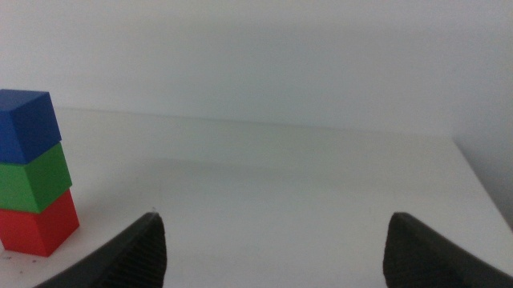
To get my fingers lined up with the green cube located at [36, 181], which way and how far do I move sideways, in cm? 21.0 centimetres to the left
State whether the blue cube located at [29, 128] appears left or right of the gripper. left
How far does the hand have to reach forward to get level with the green cube located at [36, 181], in cm? around 20.2 centimetres
